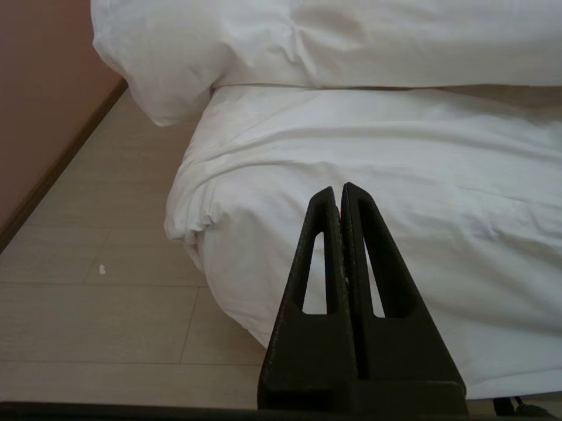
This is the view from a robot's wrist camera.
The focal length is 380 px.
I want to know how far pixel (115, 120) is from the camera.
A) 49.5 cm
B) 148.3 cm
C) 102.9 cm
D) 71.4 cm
B
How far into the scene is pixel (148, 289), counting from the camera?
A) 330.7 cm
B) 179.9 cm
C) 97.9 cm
C
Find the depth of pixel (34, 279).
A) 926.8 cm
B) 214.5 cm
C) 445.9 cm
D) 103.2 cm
D
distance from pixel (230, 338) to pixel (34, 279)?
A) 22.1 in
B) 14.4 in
A
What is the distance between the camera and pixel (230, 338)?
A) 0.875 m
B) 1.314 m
A
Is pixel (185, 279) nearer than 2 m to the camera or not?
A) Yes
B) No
A
